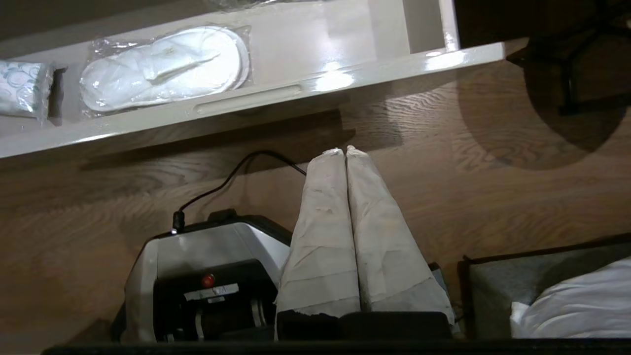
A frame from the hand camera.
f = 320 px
What's the depth of the surface at (593, 304) in this frame?
57.0 centimetres
Distance of the surface at (112, 275) relative to the surface at (474, 139)?
119.6 centimetres
When you look at this photo, can you tell me which of the two, the surface at (73, 47) or the surface at (462, 209), is positioned farther away from the camera that took it?
the surface at (462, 209)
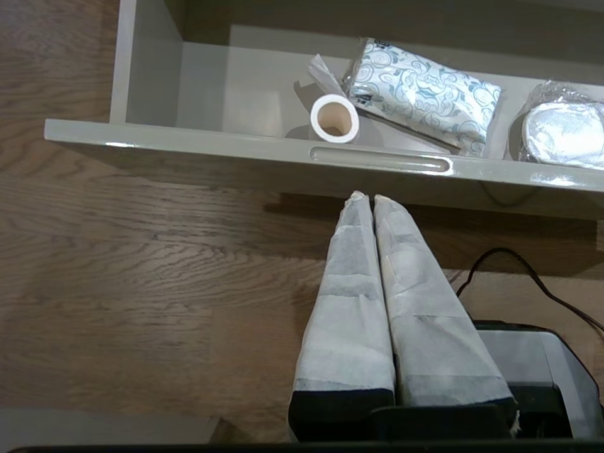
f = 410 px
What's the depth of the surface at (292, 87) in this frame?
57.4 centimetres
Distance of the surface at (26, 356) relative to the surface at (160, 416)?
32.0 centimetres
When you look at this photo, can you tell me which of the two, the surface at (160, 416) or the surface at (594, 50), is positioned farther away from the camera that took it?
the surface at (160, 416)
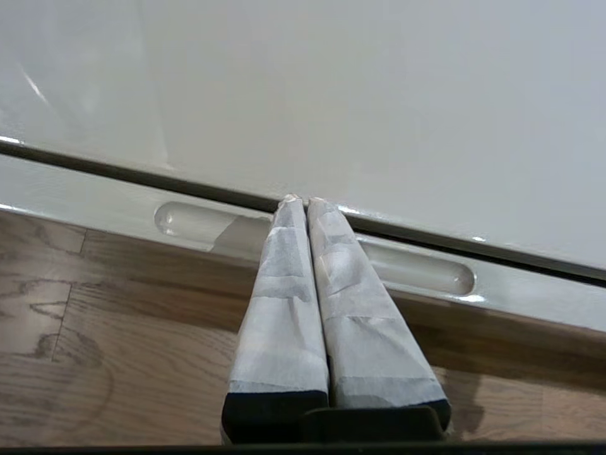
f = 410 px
What's the depth of the surface at (463, 372) in this frame?
82.1 centimetres
Distance of the surface at (153, 430) relative to the surface at (463, 318)?
61.5 centimetres
